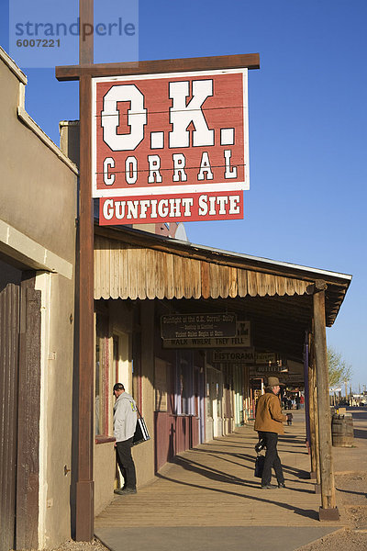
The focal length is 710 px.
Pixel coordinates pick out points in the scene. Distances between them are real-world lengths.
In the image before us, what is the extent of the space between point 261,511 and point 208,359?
1104cm

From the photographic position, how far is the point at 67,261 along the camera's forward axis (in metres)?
8.16

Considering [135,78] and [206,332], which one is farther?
[206,332]

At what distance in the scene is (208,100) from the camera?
838cm

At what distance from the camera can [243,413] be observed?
3866 centimetres

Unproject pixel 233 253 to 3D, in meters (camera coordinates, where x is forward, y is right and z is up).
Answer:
(8.65, 0.61, 0.26)

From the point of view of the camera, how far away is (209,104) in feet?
27.4

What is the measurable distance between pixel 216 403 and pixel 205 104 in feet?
61.6

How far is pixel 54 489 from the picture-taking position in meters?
7.34

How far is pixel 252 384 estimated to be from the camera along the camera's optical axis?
46125mm

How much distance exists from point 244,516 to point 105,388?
2.77 metres

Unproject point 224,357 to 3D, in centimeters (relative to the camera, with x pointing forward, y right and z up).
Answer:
(1769, 102, -205)

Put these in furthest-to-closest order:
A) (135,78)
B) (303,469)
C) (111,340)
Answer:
(303,469) → (111,340) → (135,78)

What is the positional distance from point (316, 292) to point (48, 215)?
11.2 feet

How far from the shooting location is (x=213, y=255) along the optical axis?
8.78 m

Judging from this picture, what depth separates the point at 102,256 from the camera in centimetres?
898

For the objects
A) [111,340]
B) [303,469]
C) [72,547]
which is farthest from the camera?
[303,469]

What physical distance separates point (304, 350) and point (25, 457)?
11.5 meters

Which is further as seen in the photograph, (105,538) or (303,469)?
(303,469)

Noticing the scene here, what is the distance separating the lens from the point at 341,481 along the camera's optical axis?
514 inches

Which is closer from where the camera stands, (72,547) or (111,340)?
(72,547)

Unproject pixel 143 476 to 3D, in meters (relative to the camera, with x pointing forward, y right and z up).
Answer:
(12.07, -0.68, -3.41)

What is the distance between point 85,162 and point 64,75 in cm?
113
